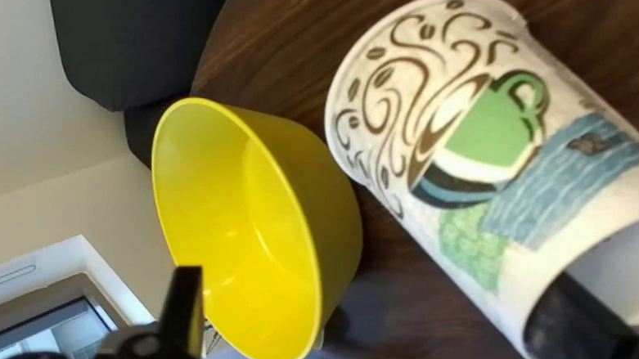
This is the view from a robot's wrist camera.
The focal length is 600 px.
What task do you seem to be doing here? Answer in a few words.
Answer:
Handling tableware on a table
Which object lies further away from the lens, point <412, 342> or the coffee cup @ <449, 141>?
Answer:
point <412, 342>
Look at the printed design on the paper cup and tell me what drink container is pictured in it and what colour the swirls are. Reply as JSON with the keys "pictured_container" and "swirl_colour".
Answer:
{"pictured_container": "mug", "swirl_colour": "brown"}
Any idea how far point <412, 342> is from the coffee cup @ <449, 141>? [mm] Leave out the unit.
Answer:
224
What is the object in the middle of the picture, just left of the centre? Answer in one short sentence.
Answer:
It is an empty yellow bowl or tub.
